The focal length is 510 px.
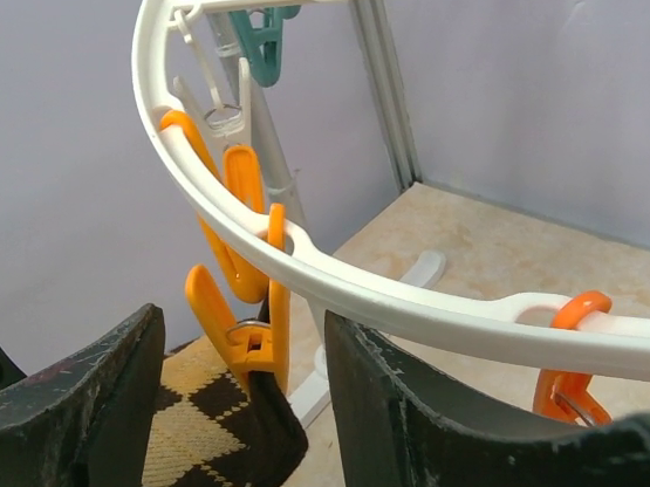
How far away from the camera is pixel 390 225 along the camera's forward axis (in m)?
0.75

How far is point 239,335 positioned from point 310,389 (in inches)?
15.13

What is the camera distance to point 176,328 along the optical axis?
0.66 meters

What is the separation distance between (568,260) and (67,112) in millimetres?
572

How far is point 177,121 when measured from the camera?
0.513 ft

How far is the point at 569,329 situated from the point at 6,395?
0.11 meters

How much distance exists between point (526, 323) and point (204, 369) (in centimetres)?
11.6

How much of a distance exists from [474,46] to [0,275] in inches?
23.40

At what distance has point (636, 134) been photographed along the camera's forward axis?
549 mm

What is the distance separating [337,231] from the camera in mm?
798

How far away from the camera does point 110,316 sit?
23.31 inches

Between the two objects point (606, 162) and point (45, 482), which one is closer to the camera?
point (45, 482)

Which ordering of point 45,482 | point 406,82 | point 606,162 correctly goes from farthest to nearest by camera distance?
point 406,82 > point 606,162 > point 45,482

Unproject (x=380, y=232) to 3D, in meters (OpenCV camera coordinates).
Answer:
(0.075, -0.016, 0.744)

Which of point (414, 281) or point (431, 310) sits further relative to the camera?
point (414, 281)

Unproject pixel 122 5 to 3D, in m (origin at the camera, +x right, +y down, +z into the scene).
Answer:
(-0.205, -0.242, 0.488)

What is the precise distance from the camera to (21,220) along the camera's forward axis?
1.609 ft

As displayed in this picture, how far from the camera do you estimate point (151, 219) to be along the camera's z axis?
58.6cm

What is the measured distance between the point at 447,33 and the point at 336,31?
14.0 centimetres

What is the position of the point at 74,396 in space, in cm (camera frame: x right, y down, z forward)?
(-4.0, 2.4, 7.6)

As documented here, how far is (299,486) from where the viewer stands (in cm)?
48.6

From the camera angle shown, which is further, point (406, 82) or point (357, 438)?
point (406, 82)

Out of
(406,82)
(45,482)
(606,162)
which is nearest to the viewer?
(45,482)
